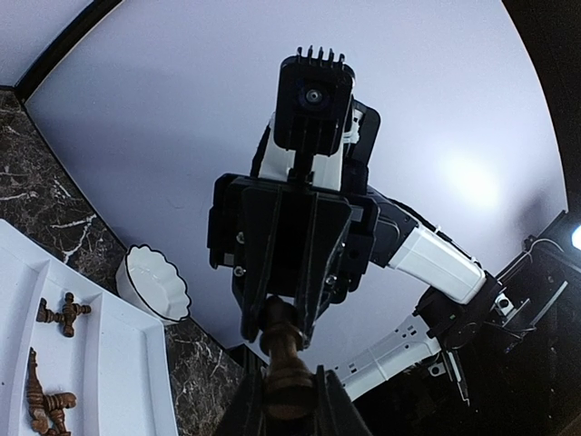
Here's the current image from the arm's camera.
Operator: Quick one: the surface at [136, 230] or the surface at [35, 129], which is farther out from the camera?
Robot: the surface at [136, 230]
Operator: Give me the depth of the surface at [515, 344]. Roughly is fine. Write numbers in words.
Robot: fifty centimetres
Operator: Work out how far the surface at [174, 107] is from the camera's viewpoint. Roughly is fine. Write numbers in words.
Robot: fifty-one centimetres
